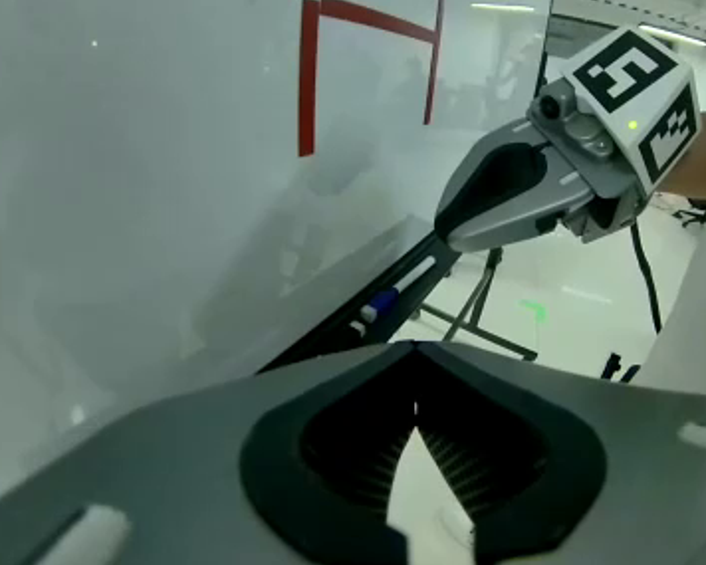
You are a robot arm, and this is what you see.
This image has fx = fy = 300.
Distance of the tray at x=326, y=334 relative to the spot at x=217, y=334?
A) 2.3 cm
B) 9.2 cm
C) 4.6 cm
B
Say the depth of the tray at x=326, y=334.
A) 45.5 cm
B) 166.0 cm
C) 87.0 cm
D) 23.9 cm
D
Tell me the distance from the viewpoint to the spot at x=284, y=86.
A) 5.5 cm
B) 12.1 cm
B
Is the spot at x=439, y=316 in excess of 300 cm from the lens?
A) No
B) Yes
A
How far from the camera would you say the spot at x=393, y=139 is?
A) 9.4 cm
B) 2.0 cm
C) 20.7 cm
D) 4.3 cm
C
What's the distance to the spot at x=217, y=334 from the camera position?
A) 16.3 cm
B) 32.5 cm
A
